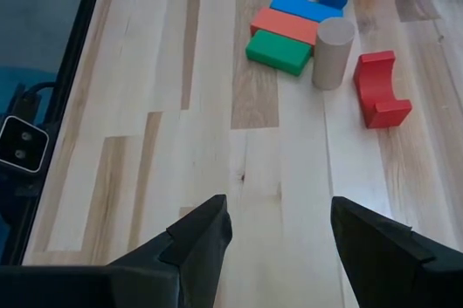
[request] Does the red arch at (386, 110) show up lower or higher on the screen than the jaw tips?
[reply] Higher.
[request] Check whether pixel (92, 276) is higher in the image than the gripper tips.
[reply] No.
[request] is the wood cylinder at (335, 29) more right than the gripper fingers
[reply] Yes.
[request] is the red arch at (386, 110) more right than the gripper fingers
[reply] Yes.
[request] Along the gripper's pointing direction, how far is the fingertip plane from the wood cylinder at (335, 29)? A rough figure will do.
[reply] 15 centimetres.
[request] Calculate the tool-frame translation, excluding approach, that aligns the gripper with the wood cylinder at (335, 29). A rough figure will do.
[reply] Right: 5 centimetres, up: 7 centimetres.
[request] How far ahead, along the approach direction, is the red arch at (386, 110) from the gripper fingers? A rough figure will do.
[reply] 13 centimetres.
